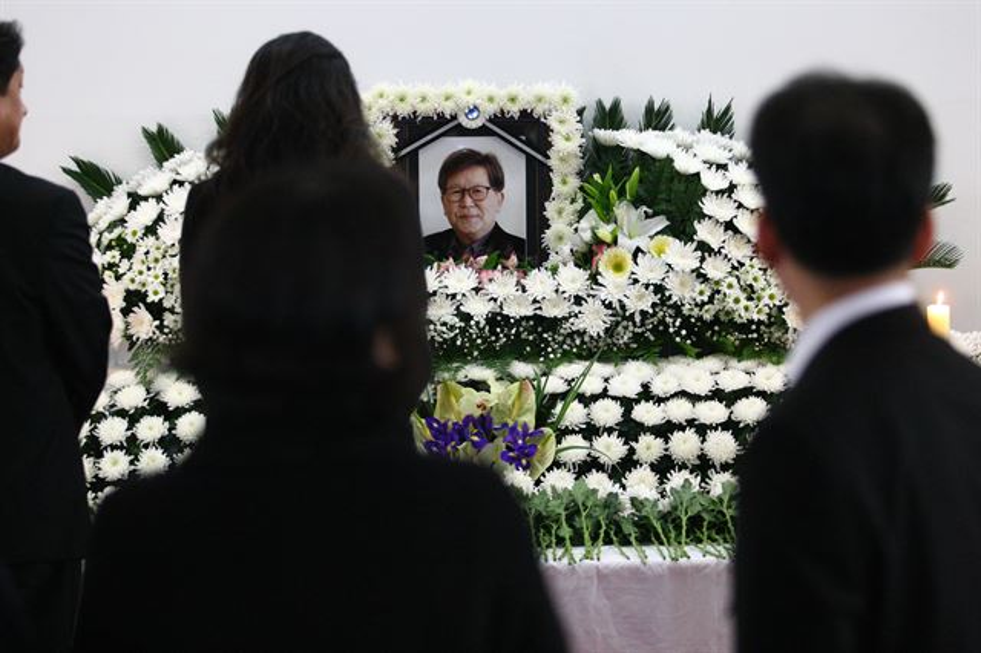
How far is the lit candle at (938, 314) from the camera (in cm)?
643.0
